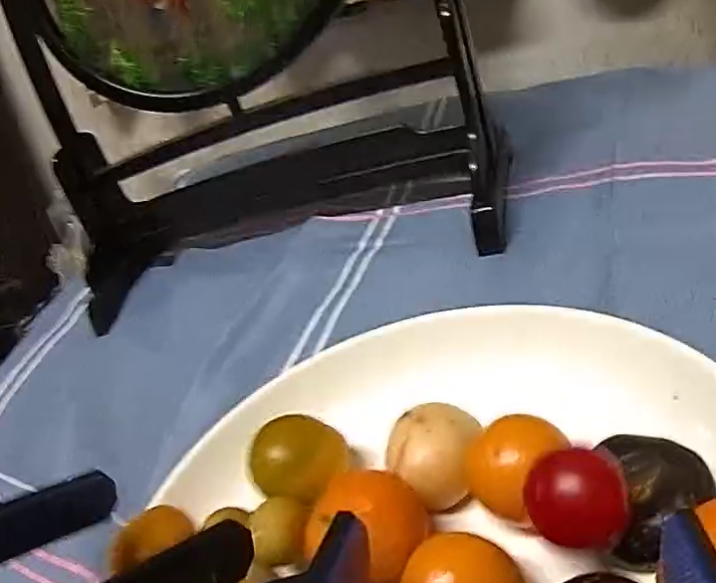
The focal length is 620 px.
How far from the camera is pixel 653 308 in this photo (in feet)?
0.859

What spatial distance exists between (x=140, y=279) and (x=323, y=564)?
489 mm

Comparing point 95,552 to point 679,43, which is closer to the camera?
point 95,552

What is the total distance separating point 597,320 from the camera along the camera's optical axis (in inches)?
9.00

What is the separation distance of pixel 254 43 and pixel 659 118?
299mm

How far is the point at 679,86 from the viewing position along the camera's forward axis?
1.446 feet

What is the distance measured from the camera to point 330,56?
1093 millimetres

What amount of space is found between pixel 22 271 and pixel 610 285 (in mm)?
1538

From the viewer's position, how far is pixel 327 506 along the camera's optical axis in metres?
0.200

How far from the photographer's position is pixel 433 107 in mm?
590

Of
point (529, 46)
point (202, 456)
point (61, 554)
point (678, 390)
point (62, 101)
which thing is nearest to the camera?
point (678, 390)

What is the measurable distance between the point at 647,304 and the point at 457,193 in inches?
8.11

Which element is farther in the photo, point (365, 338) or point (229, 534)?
point (365, 338)

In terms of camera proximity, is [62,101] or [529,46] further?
[529,46]

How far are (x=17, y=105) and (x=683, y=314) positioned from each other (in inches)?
66.40

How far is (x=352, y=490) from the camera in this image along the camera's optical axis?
197 mm

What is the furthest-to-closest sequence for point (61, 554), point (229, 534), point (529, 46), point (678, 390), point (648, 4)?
point (529, 46) > point (648, 4) > point (61, 554) > point (678, 390) > point (229, 534)

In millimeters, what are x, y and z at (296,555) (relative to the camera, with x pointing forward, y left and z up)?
(209, 26, -93)

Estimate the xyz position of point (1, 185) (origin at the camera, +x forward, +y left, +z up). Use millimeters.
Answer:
(1383, 931, 289)

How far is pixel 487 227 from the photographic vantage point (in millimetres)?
367

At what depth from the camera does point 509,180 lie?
42.1 centimetres

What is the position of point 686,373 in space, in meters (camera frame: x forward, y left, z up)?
(0.193, -0.114, -0.028)

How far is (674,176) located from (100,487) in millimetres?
346
